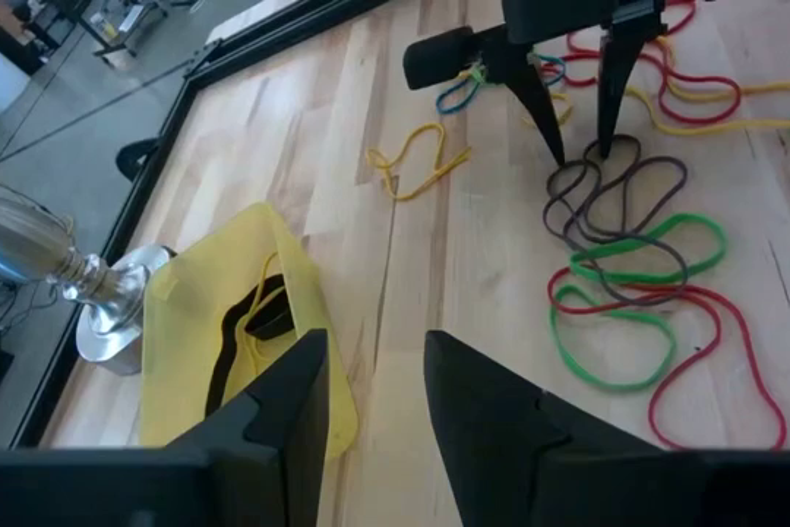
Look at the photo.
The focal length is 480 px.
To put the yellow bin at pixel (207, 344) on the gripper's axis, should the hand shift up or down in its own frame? You'd move down.
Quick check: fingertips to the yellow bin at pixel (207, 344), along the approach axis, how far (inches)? 9.7 inches in the pointing direction.
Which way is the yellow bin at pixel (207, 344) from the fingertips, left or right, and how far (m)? 0.116 meters left.
